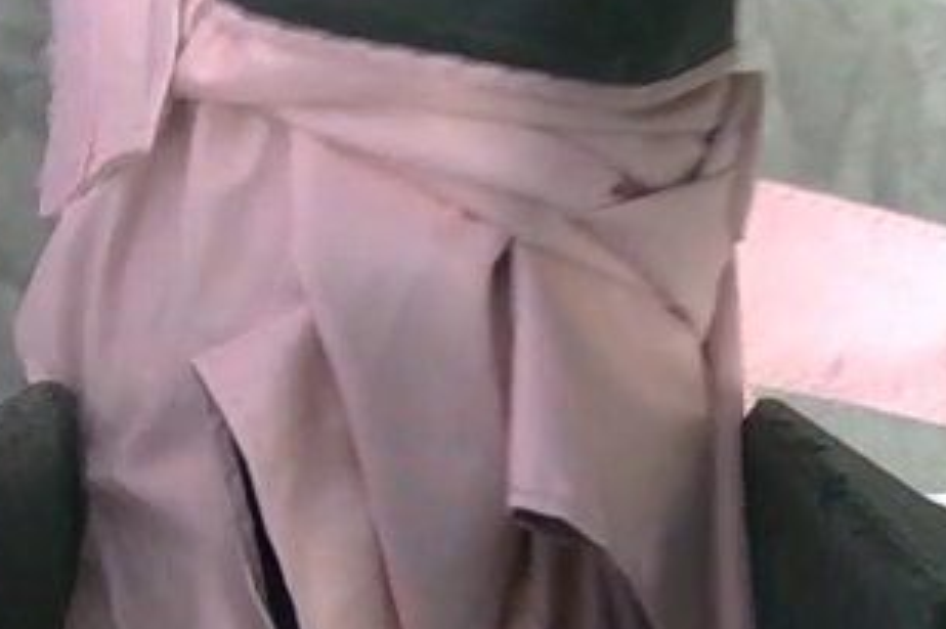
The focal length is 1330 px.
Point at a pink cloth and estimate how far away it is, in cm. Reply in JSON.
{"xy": [385, 274], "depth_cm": 11.5}
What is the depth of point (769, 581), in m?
0.135
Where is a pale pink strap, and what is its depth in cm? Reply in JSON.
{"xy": [916, 320], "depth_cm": 20.1}
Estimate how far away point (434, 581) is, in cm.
11.2
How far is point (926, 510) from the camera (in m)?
0.111
